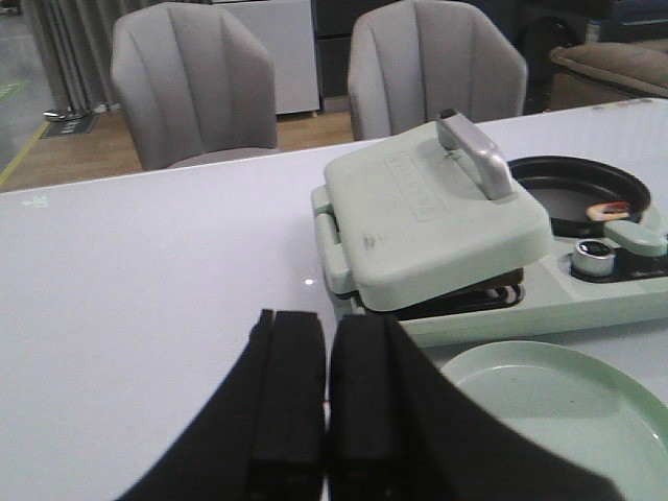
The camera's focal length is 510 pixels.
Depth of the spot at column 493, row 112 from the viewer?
It's about 4.5 ft away.

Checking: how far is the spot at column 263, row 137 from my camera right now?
5.6 ft.

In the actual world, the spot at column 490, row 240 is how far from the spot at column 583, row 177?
Somewhere around 1.0 ft.

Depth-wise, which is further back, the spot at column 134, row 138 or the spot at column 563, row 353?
The spot at column 134, row 138 lies farther out.

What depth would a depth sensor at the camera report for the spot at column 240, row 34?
It's 5.3 ft away.

